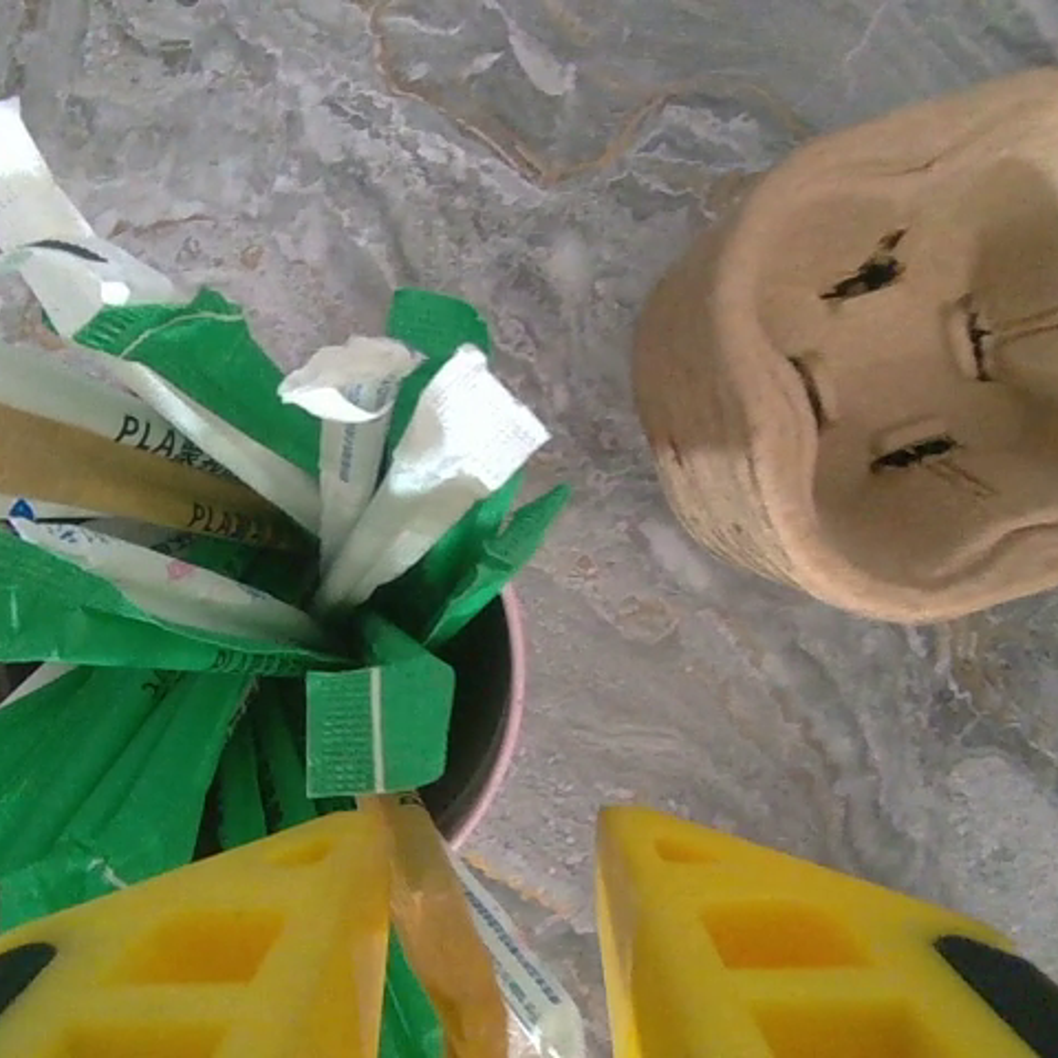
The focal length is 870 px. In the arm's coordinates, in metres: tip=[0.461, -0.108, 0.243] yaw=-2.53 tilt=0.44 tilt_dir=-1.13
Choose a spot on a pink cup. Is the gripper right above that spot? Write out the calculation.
Pink cup: at (505, 702)
Going straight down, the gripper lands at: (459, 713)
Gap right in the image ≈ 0.009 m
Gap up in the image ≈ 0.002 m
Image right, in the arm's axes = (cos(yaw), sin(yaw)) = (cos(-2.53), sin(-2.53)) = (-0.819, -0.574)
Image up, in the arm's axes = (-sin(yaw), cos(yaw)) = (0.574, -0.819)
Move = gap right · image right + gap up · image up = 0.009 · (-0.819, -0.574) + 0.002 · (0.574, -0.819) = (-0.006, -0.007) m
Goal = tip + move = (0.461, -0.108) + (-0.006, -0.007) = (0.455, -0.115) m
Length of the move = √((-0.006)² + (-0.007)²) = 0.009 m
Lined up (within 0.02 m)? 0.009 < 0.02, so yes
